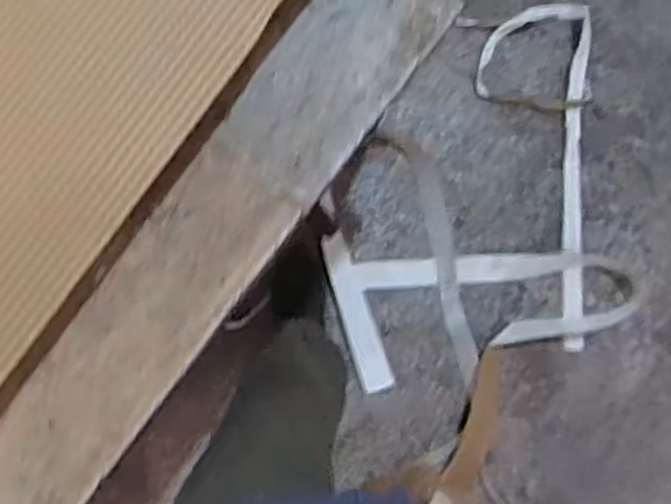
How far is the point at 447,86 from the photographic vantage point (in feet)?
4.883

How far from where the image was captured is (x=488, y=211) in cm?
151.8

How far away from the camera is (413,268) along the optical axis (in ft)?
4.799

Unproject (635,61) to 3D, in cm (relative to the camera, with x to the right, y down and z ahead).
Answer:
(58.7, -39.6, 153.9)

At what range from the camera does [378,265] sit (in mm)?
1460

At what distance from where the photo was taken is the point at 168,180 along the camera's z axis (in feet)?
1.928

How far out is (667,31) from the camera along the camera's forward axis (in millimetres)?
1534

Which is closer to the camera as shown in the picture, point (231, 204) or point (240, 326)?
point (231, 204)

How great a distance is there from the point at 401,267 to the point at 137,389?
932 millimetres

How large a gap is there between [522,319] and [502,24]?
0.592 metres

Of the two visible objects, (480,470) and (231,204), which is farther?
(480,470)

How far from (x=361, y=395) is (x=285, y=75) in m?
0.950

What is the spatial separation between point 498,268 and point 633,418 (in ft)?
1.132

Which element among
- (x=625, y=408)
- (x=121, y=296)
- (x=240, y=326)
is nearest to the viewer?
(x=121, y=296)

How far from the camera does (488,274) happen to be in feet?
4.841

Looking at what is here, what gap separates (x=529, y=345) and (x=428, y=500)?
0.346 meters

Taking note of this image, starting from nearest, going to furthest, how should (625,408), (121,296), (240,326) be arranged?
(121,296)
(240,326)
(625,408)

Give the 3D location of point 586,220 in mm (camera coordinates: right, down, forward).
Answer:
(470, -78, 1523)

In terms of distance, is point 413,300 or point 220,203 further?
point 413,300

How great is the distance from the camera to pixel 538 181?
152.7cm

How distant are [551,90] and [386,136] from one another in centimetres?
34.2

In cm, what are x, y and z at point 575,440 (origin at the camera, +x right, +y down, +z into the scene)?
(42.6, 33.4, 153.5)

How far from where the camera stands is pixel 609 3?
1553 millimetres
